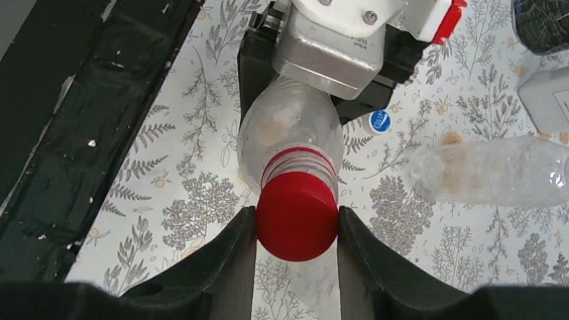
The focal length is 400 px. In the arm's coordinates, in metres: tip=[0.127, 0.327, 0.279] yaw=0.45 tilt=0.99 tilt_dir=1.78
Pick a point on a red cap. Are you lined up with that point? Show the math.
Red cap: at (299, 216)
Where the gripper would land if it went straight down: (298, 216)
Gap right in the image ≈ -0.002 m
Gap up in the image ≈ 0.001 m
Image right, in the arm's axes = (cos(yaw), sin(yaw)) = (cos(0.45), sin(0.45)) = (0.900, 0.435)
Image up, in the arm's axes = (-sin(yaw), cos(yaw)) = (-0.435, 0.900)
Move = gap right × image right + gap up × image up = -0.002 × (0.900, 0.435) + 0.001 × (-0.435, 0.900) = (-0.002, 0.000) m
Goal = tip + move = (0.127, 0.327) + (-0.002, 0.000) = (0.125, 0.327) m
Length of the move = √((-0.002)² + 0.000²) = 0.002 m
Lined up (within 0.02 m)? 0.002 < 0.02, so yes
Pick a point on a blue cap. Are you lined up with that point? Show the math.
Blue cap: at (381, 119)
Where the gripper would land if it went straight down: (298, 216)
Gap right in the image ≈ 0.183 m
Gap up in the image ≈ 0.095 m
Image right, in the arm's axes = (cos(yaw), sin(yaw)) = (cos(0.45), sin(0.45)) = (0.900, 0.435)
Image up, in the arm's axes = (-sin(yaw), cos(yaw)) = (-0.435, 0.900)
Move = gap right × image right + gap up × image up = 0.183 × (0.900, 0.435) + 0.095 × (-0.435, 0.900) = (0.123, 0.165) m
Goal = tip + move = (0.127, 0.327) + (0.123, 0.165) = (0.250, 0.492) m
Length of the move = √(0.123² + 0.165²) = 0.206 m
Lined up (within 0.02 m)? 0.206 ≥ 0.02, so no
